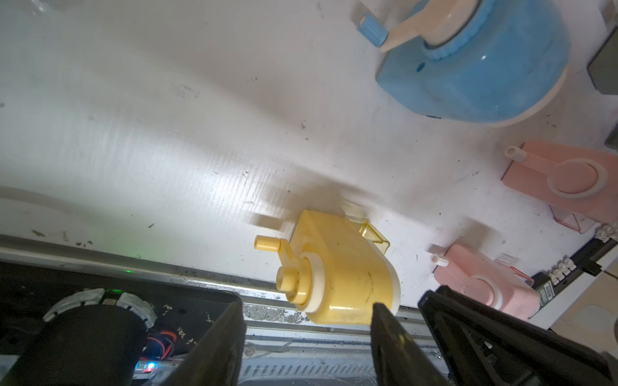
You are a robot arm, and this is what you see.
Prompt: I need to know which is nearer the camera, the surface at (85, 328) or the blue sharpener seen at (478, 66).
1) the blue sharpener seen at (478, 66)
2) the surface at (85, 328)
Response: 1

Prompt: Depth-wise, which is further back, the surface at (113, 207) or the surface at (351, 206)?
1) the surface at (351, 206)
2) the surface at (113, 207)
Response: 1

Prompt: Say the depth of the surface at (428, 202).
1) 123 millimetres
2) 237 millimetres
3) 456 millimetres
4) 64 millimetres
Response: 2

